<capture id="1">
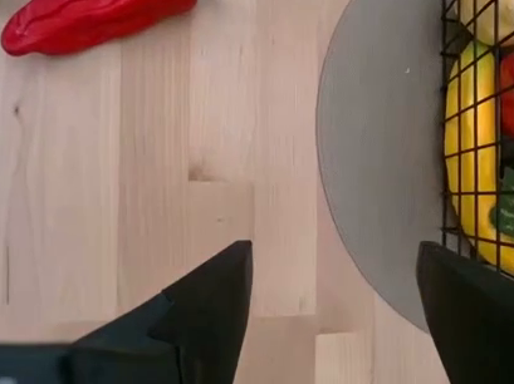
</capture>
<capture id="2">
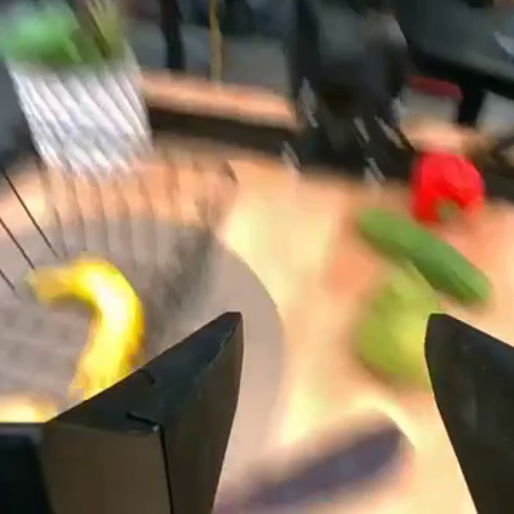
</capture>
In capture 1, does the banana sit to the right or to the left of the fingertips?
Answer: right
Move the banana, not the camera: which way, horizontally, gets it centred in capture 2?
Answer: right
